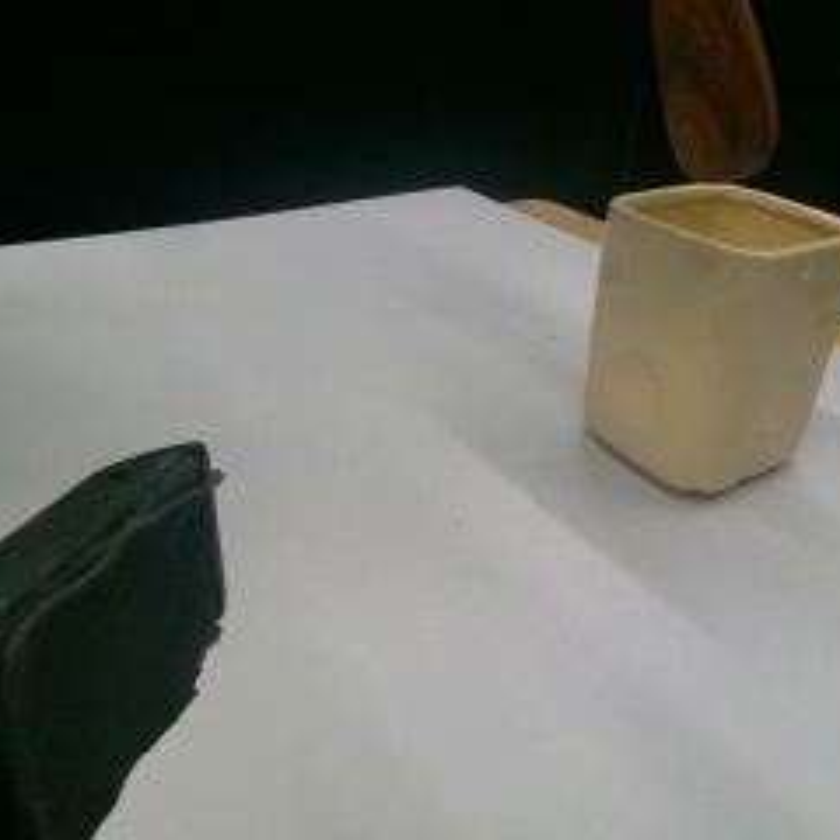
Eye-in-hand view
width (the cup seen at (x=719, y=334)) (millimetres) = 98
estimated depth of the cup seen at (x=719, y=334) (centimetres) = 27.8
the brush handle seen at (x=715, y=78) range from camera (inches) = 8.5
